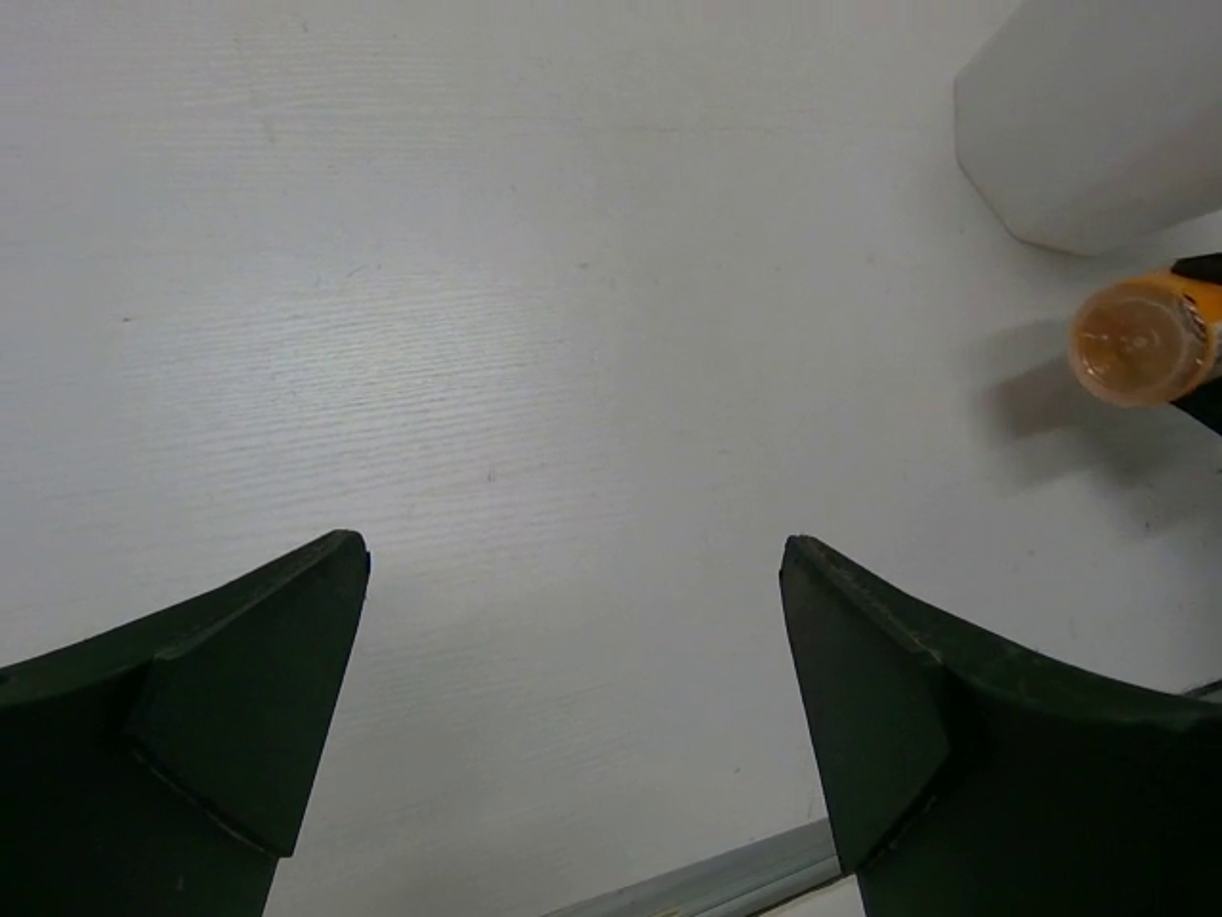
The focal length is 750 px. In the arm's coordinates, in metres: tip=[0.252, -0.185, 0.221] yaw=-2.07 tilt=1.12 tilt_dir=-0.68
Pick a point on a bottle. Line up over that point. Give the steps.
Bottle: pixel (1148, 333)
Going straight down, the gripper lands at: (434, 587)
Error right in the image ~ 0.334 m
Error up in the image ~ 0.127 m
Image right, in the arm's axes = (cos(yaw), sin(yaw)) = (cos(-2.07), sin(-2.07)) = (-0.479, -0.878)
Image up, in the arm's axes = (-sin(yaw), cos(yaw)) = (0.878, -0.479)
Move = error right * image right + error up * image up = 0.334 * (-0.479, -0.878) + 0.127 * (0.878, -0.479) = (-0.048, -0.354) m
New position = tip + move = (0.252, -0.185) + (-0.048, -0.354) = (0.204, -0.539) m
Length of the move = sqrt((-0.048)**2 + (-0.354)**2) = 0.357 m
Lined up before the move (within 0.02 m)? 0.357 >= 0.02, so no
